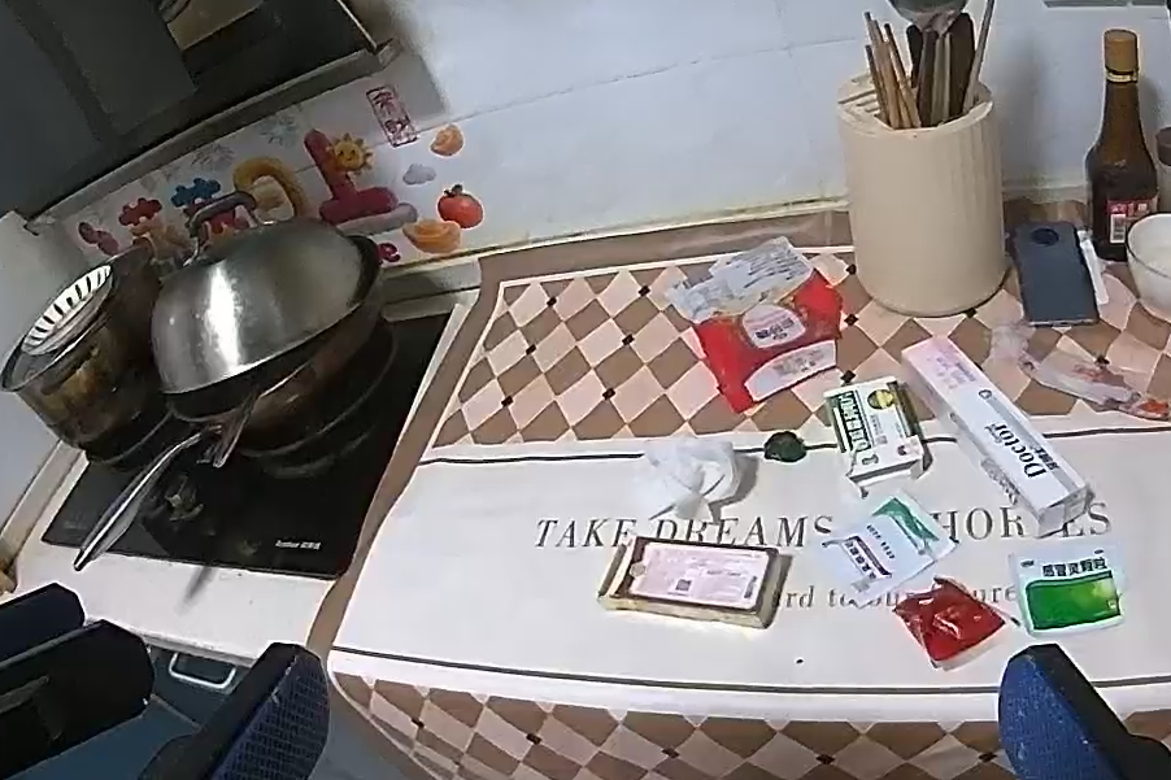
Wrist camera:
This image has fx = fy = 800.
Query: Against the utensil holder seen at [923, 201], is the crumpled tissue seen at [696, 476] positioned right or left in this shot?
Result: left
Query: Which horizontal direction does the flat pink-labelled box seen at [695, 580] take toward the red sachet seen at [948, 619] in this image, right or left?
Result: right
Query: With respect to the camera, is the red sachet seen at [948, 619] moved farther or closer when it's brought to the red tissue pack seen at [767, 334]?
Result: farther
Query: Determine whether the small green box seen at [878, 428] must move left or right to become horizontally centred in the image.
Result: left
